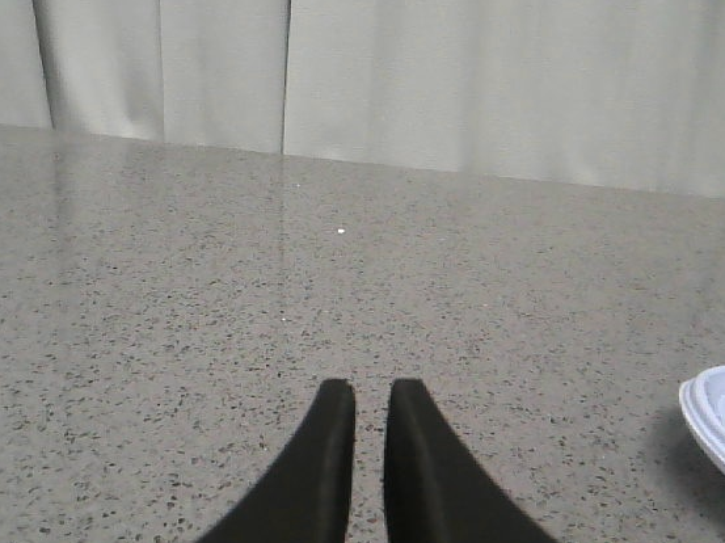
1. How much more depth does the spot at pixel (180, 5) have than the spot at pixel (146, 218)? [centimeters] A rough figure will do.
13 centimetres
2. how about the spot at pixel (532, 154), is it farther than 40 centimetres from the camera
yes
3. What's the straight distance from the spot at pixel (682, 315) over to the spot at pixel (685, 121)? [centimeters] A rough figure will do.
29 centimetres
4. please estimate depth for the spot at pixel (108, 134)
[centimeters] A rough figure will do.
67 centimetres
5. What distance is the spot at pixel (685, 121) from the camera at? [centimeters] A rough figure will do.
59 centimetres
